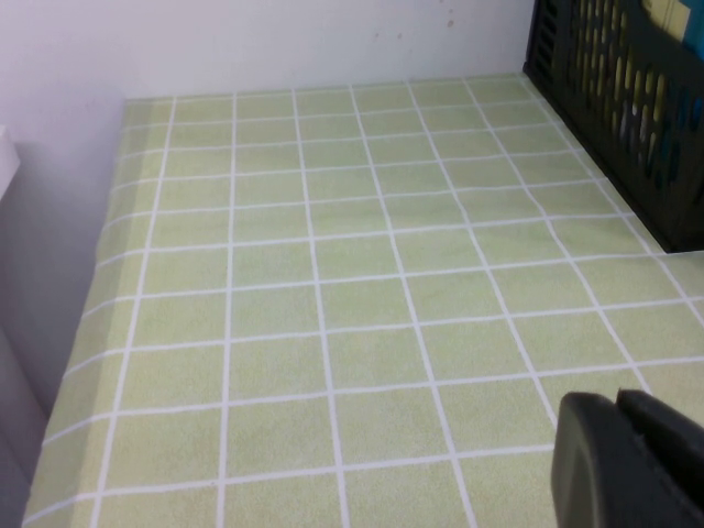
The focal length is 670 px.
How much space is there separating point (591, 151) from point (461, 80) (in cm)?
14.6

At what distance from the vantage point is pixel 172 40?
522mm

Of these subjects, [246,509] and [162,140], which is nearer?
[246,509]

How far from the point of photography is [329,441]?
0.293m

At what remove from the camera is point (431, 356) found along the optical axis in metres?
0.330

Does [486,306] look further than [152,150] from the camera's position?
No

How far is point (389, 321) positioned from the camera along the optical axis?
34.9 cm

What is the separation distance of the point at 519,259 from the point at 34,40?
39.2cm

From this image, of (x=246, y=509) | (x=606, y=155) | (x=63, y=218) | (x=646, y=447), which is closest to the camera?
(x=646, y=447)

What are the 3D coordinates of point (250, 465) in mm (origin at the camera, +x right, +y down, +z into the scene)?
(-43, 82, 283)

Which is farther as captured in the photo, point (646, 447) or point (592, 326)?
point (592, 326)

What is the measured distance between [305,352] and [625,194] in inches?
9.44

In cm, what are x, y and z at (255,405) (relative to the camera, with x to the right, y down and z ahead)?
(-4.5, 6.2, 30.7)

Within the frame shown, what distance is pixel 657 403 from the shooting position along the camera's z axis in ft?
0.352

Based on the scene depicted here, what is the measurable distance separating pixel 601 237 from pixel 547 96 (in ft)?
0.582

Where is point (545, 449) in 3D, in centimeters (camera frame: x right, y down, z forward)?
(8.3, 7.7, 29.0)

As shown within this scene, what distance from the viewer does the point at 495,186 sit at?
1.467 ft

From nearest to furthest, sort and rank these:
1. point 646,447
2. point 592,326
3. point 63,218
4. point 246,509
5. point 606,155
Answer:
point 646,447 < point 246,509 < point 592,326 < point 606,155 < point 63,218

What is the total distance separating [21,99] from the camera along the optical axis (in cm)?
53.1

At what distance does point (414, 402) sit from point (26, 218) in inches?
17.47

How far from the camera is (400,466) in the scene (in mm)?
283

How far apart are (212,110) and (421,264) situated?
0.797 feet

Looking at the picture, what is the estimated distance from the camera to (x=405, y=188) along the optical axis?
17.56 inches
